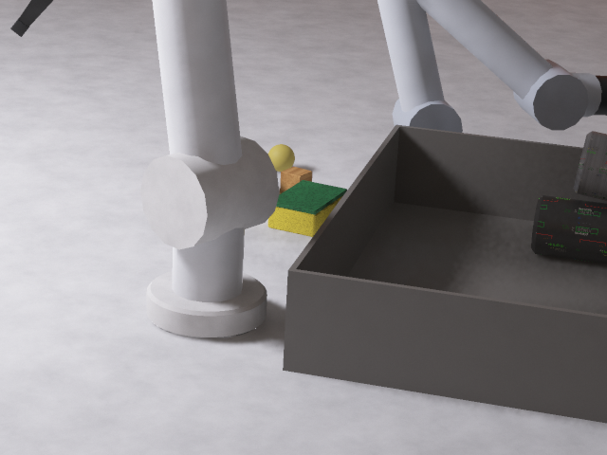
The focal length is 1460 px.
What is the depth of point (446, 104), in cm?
217.7
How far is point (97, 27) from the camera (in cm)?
312.0
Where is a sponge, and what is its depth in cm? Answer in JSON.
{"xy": [304, 208], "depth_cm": 200.5}
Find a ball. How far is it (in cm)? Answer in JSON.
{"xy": [282, 156], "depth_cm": 224.7}
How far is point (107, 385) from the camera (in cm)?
156.4
